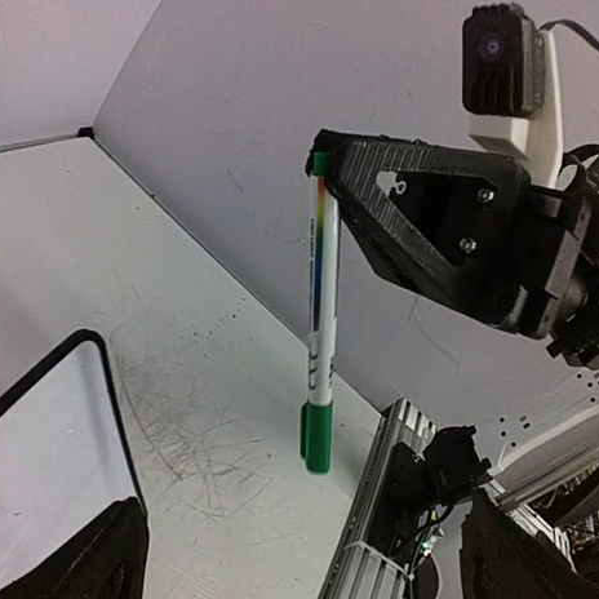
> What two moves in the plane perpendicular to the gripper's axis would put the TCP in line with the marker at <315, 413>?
Right by 3 millimeters, down by 32 millimeters.
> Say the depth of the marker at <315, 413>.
About 180 millimeters.
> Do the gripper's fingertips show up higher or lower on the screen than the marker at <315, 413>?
Lower.
